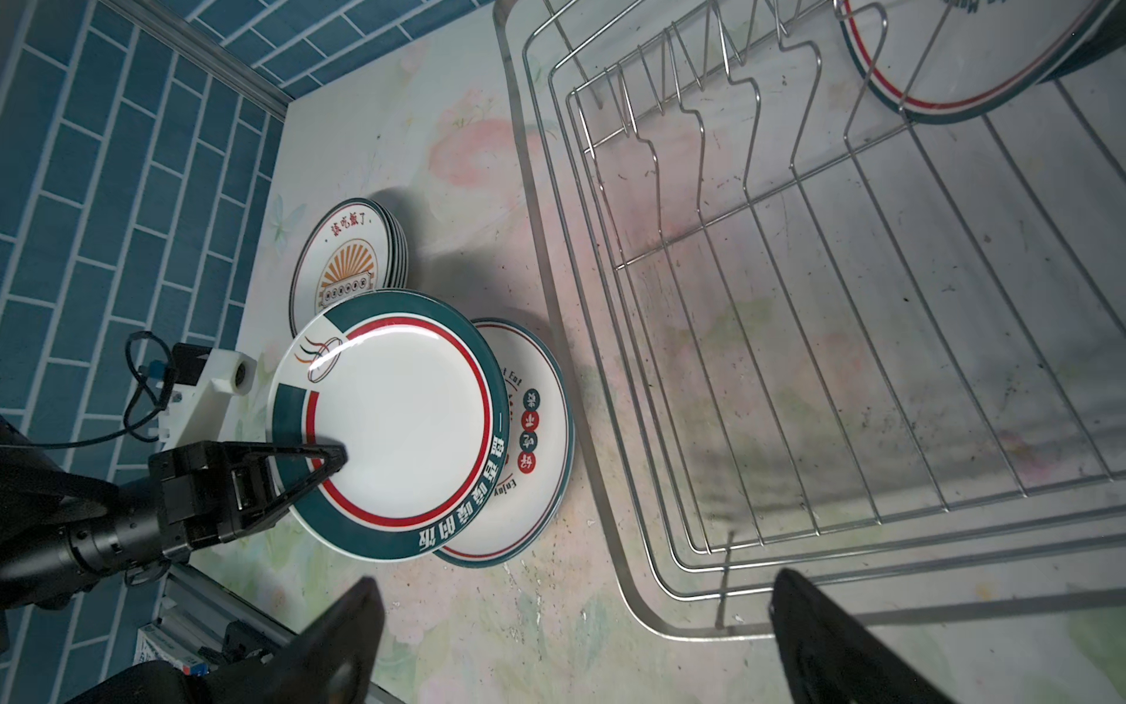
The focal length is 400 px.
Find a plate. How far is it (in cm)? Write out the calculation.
Pixel: (389, 382)
Endpoints: (347, 299), (434, 548)
Size in pixels = sqrt((434 - 347)^2 + (548 - 299)^2) = 264 px
Actual size ≈ 19.3 cm
Depth = focal length * actual size / size in pixels = 400 * 19.3 / 264 = 29.2 cm
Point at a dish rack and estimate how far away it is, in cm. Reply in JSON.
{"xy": [834, 284], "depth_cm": 26.0}
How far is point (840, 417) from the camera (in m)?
0.247
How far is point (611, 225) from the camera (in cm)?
34.6
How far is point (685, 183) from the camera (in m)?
0.320
